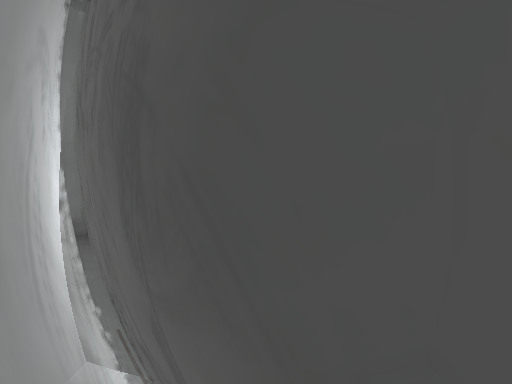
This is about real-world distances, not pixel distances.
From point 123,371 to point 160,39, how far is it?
197.4 cm

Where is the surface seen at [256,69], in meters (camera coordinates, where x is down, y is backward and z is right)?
(-0.082, -0.155, 0.000)

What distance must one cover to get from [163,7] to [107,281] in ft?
5.690

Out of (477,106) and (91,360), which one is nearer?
(477,106)

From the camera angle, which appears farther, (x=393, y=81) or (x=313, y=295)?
(x=313, y=295)

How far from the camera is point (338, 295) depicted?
0.136 meters

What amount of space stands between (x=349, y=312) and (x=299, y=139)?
108mm

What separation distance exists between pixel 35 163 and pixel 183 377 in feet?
1.845

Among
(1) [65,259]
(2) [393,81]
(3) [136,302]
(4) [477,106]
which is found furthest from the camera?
(3) [136,302]

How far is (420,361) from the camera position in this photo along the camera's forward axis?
0.097 metres

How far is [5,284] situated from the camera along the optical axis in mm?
64

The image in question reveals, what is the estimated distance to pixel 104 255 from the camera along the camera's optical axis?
114.7 cm

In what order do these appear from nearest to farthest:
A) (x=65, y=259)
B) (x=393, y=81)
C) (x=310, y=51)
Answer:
(x=393, y=81) → (x=310, y=51) → (x=65, y=259)

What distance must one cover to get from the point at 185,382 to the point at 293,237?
59.0 cm

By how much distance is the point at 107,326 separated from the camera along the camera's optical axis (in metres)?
1.564

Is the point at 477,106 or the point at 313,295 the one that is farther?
the point at 313,295

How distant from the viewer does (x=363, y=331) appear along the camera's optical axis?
0.410ft

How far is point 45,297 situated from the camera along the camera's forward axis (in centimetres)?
13.2

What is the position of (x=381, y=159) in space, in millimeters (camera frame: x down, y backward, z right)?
(-15, -107, 59)

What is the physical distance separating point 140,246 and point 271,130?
0.406 meters

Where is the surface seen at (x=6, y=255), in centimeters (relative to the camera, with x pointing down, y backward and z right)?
(3.1, -7.5, -12.1)

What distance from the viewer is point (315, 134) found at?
0.434 feet

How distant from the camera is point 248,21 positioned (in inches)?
5.97
